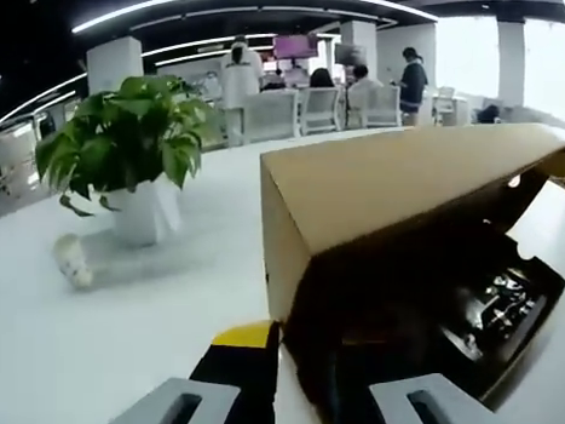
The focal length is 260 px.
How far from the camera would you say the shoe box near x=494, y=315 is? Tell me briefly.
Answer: Depth: 17 cm.
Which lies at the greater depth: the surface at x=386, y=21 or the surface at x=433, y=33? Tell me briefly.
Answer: The farther one is the surface at x=386, y=21.
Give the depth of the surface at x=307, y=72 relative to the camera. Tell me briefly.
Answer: That's 322 cm.
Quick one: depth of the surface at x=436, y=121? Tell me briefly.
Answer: Approximately 391 cm.
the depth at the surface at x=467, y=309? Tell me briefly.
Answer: Estimated at 18 cm.
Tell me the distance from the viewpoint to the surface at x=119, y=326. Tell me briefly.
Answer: Depth: 28 cm.
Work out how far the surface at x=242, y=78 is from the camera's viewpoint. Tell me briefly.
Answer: Depth: 237 cm.
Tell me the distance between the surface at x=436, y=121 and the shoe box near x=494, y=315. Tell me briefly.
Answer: My estimate is 489 cm.
